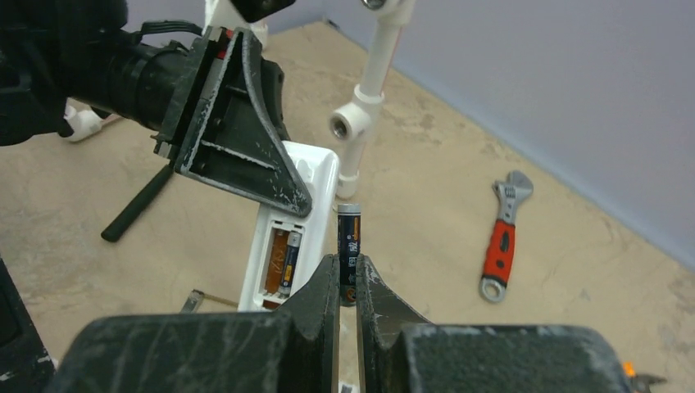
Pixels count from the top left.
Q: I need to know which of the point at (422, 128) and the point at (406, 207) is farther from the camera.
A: The point at (422, 128).
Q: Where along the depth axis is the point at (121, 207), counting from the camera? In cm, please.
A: 46.4 centimeters.
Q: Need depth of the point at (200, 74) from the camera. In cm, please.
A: 22.1 centimeters.
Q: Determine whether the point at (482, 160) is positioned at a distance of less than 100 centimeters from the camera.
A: Yes.
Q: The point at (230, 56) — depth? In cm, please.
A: 21.8 centimeters.
